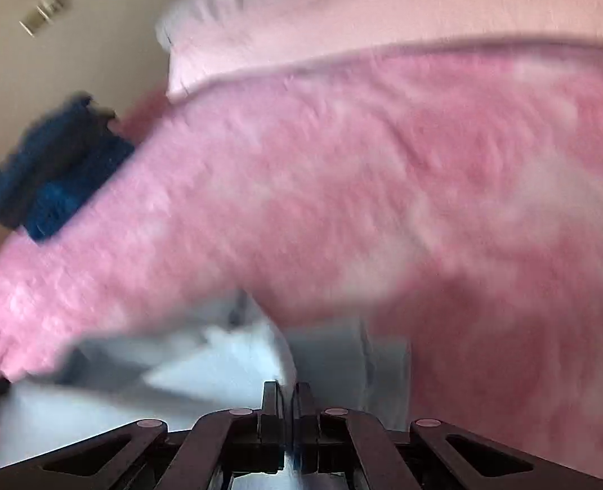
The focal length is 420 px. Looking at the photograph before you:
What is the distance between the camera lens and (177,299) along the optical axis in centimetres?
31.1

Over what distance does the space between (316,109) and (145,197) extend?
24.9 cm

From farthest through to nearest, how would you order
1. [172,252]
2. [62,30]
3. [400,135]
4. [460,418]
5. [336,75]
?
[62,30] > [336,75] > [172,252] > [400,135] > [460,418]

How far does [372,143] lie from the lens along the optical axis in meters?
0.310

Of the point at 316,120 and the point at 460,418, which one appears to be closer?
the point at 460,418

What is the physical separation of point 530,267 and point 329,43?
1.154 feet

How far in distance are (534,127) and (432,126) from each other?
3.01 inches

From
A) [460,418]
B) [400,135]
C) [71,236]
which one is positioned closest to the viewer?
[460,418]

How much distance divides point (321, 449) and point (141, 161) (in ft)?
2.065

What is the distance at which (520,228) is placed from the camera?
7.60 inches

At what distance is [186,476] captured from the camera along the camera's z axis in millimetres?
64

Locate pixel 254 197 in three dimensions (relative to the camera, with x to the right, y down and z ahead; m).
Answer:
(-0.039, -0.040, 0.351)

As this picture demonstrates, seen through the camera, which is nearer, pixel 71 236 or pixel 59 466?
pixel 59 466

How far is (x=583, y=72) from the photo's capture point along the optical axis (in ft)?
0.750

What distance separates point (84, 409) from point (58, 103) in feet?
5.733

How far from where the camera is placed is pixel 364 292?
0.223m

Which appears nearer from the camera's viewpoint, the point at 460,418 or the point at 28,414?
the point at 460,418

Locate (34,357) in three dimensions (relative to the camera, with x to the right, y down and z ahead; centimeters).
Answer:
(-29.4, 11.7, 38.3)

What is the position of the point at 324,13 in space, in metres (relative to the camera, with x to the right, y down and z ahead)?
(0.026, -0.250, 0.401)

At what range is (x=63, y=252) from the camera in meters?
0.556

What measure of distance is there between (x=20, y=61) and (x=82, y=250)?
143.2 cm

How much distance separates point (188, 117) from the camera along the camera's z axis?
649 mm

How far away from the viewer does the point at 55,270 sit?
52.1 centimetres
